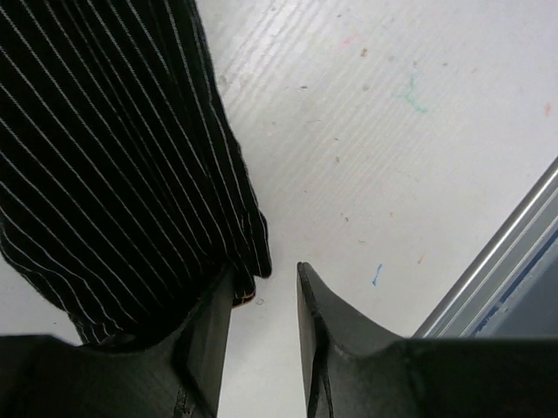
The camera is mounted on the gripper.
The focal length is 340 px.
[request] Checking alignment with the striped cloth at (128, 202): does the arm go left or right?
[reply] Left.
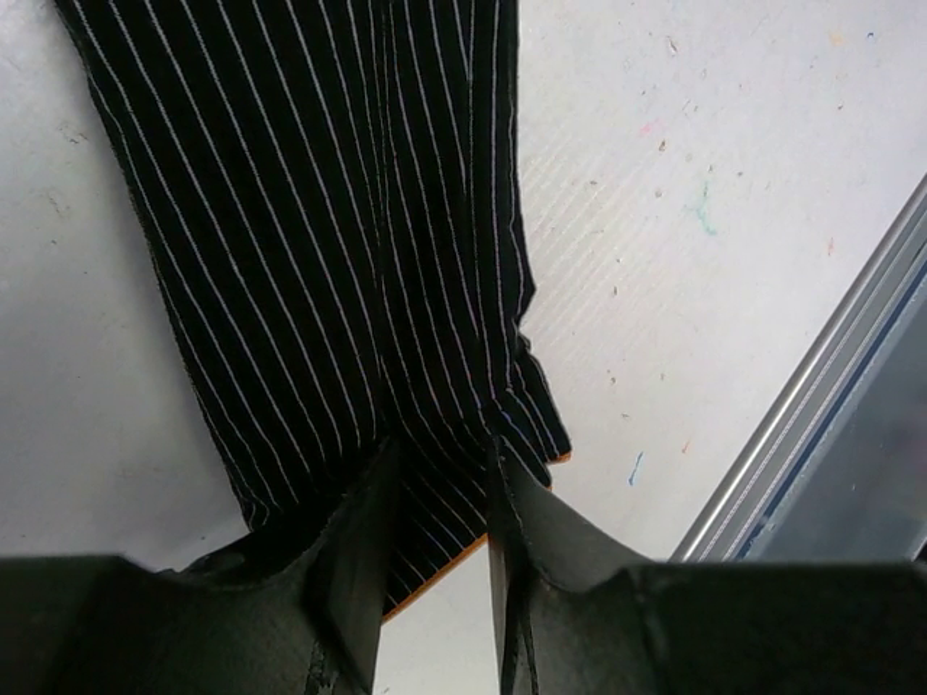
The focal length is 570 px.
[request] Checking alignment with the striped cloth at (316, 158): does the arm go left or right?
[reply] Left.
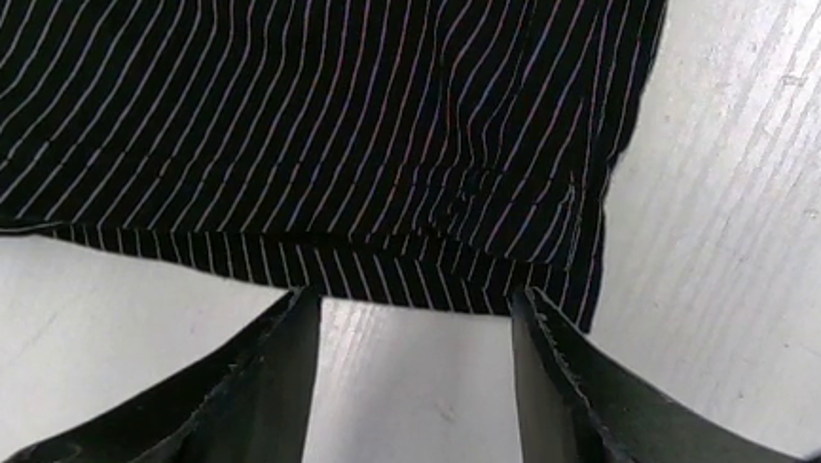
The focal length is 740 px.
[request] Checking alignment with the striped cloth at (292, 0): does the arm go left or right?
[reply] Left.
